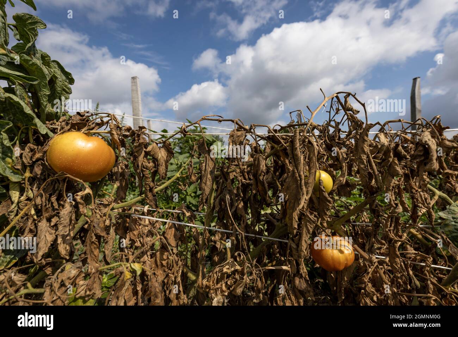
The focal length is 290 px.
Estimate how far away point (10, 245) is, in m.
0.414
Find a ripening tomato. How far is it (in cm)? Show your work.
Position in the image: (80, 155)
Opposite edges: (48, 148), (114, 164)
Span in pixels = √((114 − 48)² + (164 − 148)²) = 68 px
Real span ≈ 9.0 cm
Depth = focal length × real span ÷ span in pixels = 290 × 9.0 ÷ 68 = 38.4 cm
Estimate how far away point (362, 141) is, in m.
0.371
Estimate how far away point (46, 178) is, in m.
0.420
